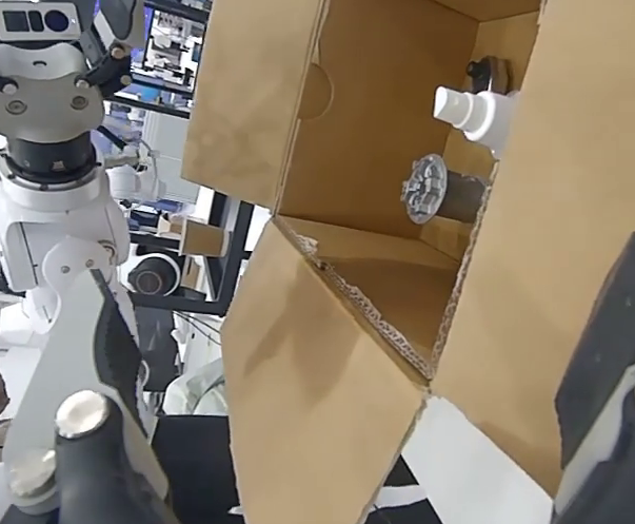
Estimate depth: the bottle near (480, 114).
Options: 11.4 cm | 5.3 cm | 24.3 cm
24.3 cm
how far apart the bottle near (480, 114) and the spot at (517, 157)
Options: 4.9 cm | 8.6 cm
8.6 cm
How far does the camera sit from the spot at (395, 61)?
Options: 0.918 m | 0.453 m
0.453 m
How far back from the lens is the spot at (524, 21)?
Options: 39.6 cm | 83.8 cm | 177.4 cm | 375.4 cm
39.6 cm
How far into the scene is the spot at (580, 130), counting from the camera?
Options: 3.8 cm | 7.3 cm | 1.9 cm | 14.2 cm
14.2 cm
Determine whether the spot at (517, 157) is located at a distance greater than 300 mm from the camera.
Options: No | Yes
No
